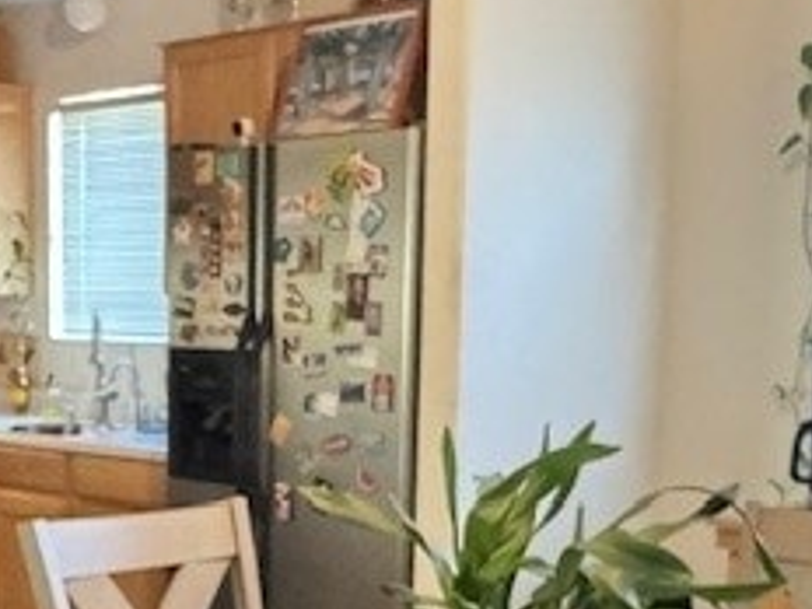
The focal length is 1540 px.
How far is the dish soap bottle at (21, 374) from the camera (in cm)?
606.6
